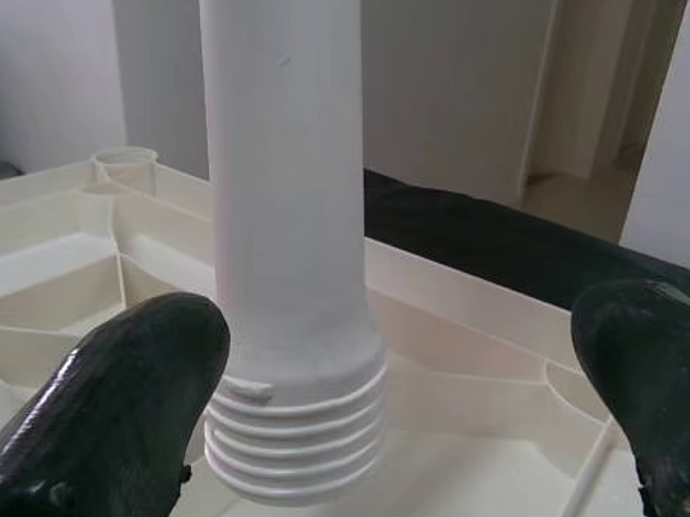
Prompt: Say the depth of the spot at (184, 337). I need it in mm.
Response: 87

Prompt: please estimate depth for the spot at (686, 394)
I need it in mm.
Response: 73

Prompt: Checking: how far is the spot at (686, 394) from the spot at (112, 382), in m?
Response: 0.067

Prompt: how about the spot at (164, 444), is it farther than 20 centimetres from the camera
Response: No.

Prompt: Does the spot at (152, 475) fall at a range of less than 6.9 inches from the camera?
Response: Yes.

